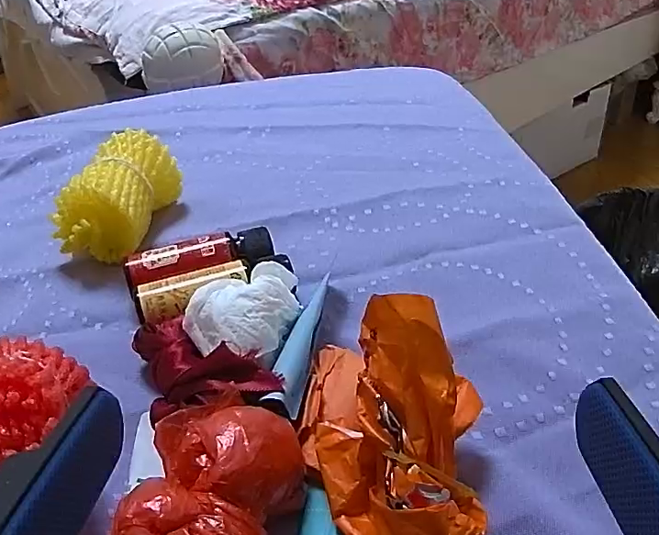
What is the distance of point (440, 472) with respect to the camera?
0.489ft

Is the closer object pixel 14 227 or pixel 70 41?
pixel 14 227

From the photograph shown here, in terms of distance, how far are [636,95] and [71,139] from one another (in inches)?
73.02

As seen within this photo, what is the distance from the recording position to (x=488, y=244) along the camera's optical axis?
275 mm

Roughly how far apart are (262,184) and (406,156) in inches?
3.53

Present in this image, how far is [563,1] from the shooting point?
3.342 feet

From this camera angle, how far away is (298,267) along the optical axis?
27.1 cm

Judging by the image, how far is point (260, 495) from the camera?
0.511 feet

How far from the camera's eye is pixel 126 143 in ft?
0.95

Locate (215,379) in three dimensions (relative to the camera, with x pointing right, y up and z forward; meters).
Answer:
(-0.039, -0.039, 0.190)

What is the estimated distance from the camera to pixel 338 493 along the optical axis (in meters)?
0.17

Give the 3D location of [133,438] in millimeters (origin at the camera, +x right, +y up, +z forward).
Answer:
(-76, -66, 202)

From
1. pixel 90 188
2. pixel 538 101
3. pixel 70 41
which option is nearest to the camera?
pixel 90 188

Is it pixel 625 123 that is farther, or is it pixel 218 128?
pixel 625 123

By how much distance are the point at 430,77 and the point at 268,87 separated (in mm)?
134

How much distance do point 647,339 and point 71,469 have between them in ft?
0.74

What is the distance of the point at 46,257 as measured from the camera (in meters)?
0.29
